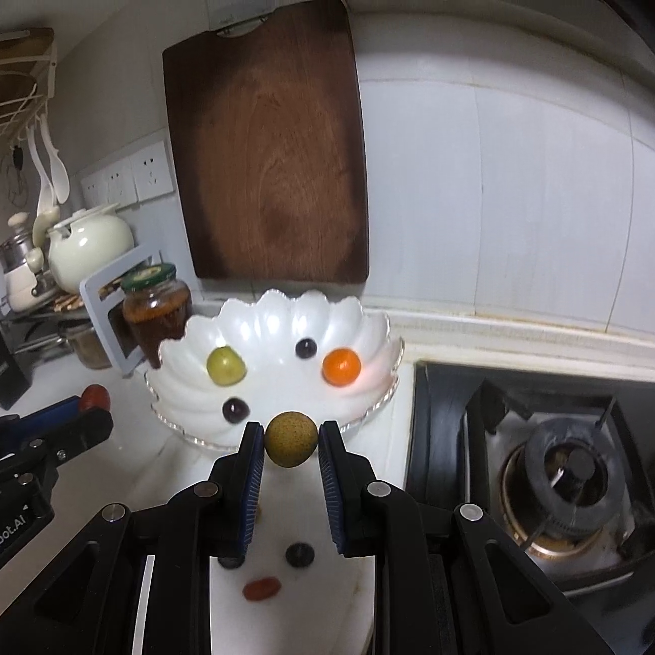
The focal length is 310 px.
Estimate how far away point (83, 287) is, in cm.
34.1
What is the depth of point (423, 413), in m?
0.31
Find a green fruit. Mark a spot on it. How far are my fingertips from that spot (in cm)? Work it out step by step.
Where the fingertips would meet: at (293, 432), depth ≈ 12.9 cm
Green fruit: at (290, 437), depth ≈ 11.7 cm
Forward = object depth − fingertip depth = 11.7 − 12.9 = -1.2 cm
Right of the fingertips ≈ -0.1 cm
Down from the fingertips ≈ -0.1 cm
Distance = √(forward² + right² + down²) = √((-1.2)² + (-0.1)² + (-0.1)²) = 1.2 cm
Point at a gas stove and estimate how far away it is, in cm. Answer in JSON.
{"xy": [536, 474], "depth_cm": 17.3}
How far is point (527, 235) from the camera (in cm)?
29.4
